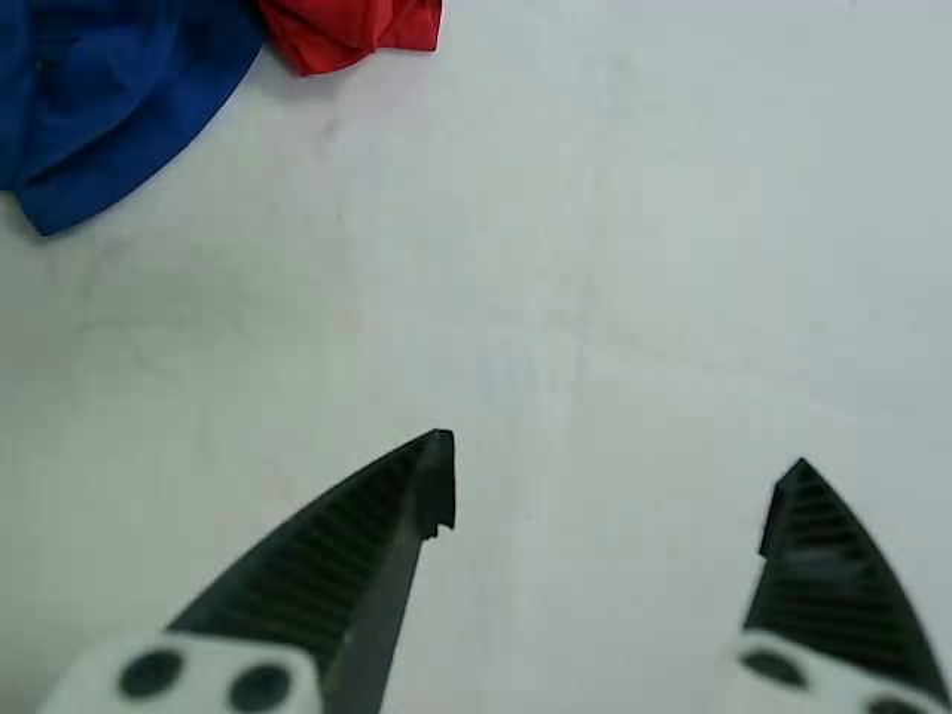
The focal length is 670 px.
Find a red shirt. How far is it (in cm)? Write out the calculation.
Pixel: (350, 31)
Edge pixels: (271, 37), (438, 37)
Size in the image = 438 - 271 = 167 px
Actual size ≈ 7.1 cm
Depth = focal length · actual size / size in the image = 670 · 7.1 / 167 = 28.5 cm
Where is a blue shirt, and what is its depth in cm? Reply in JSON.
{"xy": [106, 76], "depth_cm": 26.8}
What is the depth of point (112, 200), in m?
0.269
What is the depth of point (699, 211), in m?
0.317
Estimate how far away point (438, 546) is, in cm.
27.7
